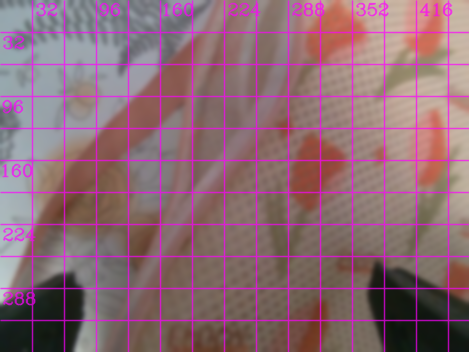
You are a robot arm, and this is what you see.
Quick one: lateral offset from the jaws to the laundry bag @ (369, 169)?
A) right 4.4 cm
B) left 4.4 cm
A
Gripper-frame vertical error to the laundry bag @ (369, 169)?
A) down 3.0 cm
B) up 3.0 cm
B
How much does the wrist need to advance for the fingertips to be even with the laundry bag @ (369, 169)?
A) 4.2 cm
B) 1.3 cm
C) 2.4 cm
C
